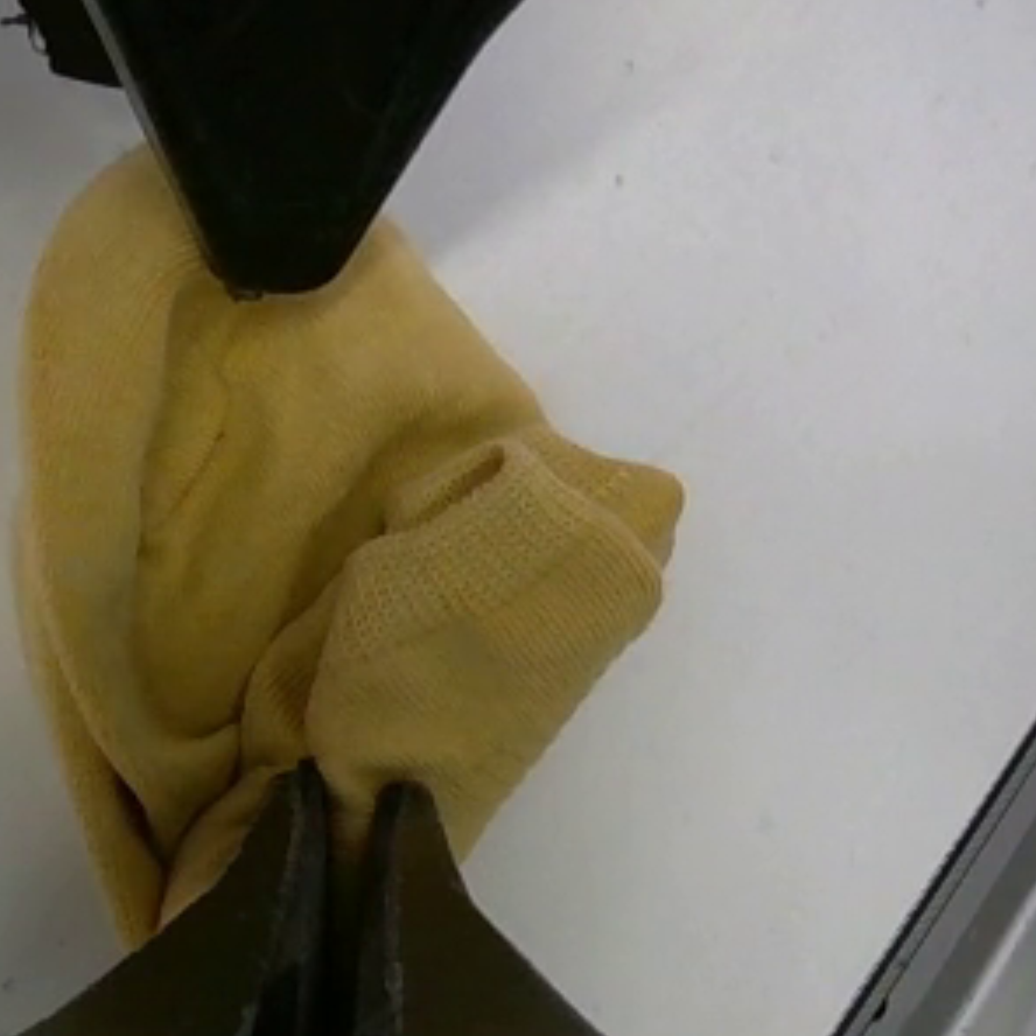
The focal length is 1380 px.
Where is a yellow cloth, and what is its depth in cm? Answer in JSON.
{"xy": [320, 537], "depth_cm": 15.0}
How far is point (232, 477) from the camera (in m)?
0.146
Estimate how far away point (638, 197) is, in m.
0.202
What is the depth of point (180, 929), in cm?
10.0
